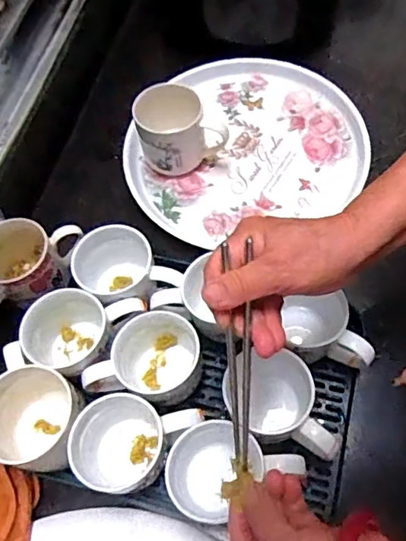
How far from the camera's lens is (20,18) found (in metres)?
0.610

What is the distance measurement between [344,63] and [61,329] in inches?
20.96

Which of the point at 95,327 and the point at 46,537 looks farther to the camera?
the point at 95,327

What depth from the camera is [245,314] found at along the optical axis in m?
0.369

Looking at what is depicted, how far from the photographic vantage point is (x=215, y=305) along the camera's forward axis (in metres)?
0.346

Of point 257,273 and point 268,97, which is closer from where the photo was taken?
point 257,273

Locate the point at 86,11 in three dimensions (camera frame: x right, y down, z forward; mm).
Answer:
(-158, -356, 713)

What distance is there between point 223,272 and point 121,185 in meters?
0.390

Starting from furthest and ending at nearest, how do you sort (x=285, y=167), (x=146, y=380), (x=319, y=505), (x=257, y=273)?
(x=285, y=167), (x=146, y=380), (x=319, y=505), (x=257, y=273)

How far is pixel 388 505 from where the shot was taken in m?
0.559

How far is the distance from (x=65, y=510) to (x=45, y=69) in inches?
19.77

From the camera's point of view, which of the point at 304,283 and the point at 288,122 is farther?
the point at 288,122

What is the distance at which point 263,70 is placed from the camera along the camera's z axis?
72.8 cm

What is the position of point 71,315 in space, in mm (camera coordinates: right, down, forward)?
(-140, 48, 570)

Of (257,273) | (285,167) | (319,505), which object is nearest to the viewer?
(257,273)

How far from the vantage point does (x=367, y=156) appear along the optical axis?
2.176 feet

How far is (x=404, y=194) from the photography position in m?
0.350

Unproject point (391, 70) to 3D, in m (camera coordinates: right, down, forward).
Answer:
(0.272, -0.290, 0.730)

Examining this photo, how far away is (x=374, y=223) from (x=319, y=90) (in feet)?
1.414

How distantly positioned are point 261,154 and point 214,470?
39.7 cm

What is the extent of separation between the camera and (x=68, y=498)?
524mm

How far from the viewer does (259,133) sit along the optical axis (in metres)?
0.698

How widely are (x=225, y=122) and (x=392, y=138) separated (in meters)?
0.226
